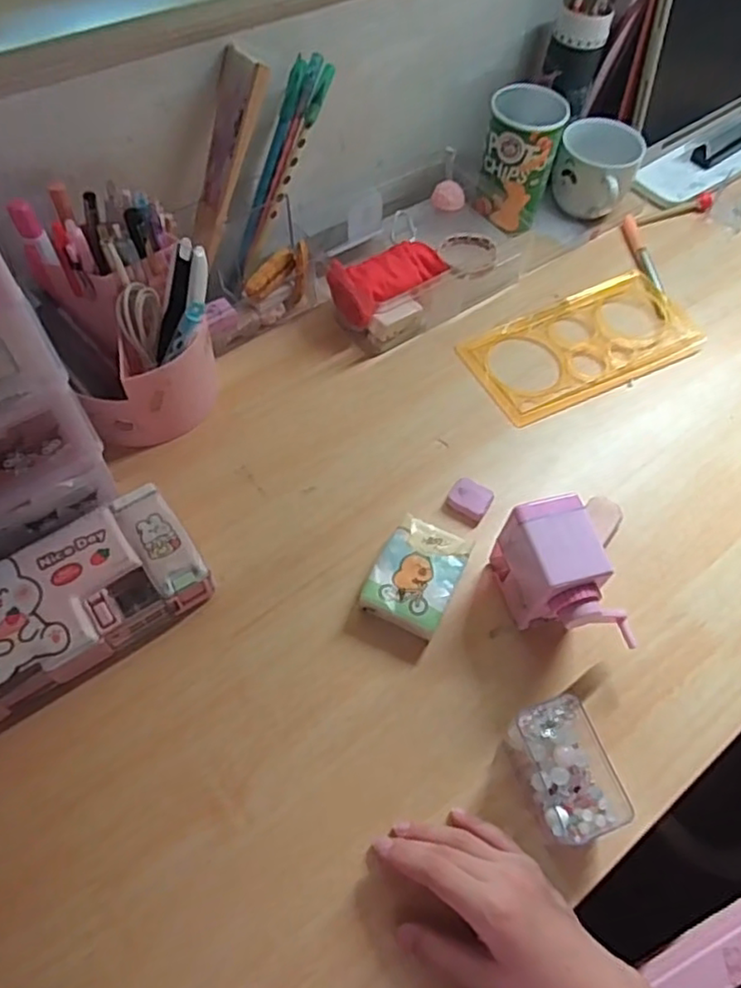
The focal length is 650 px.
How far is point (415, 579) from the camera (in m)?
0.433
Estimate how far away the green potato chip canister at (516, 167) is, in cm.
61.4
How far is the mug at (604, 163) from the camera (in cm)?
63.7
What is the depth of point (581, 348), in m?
0.574
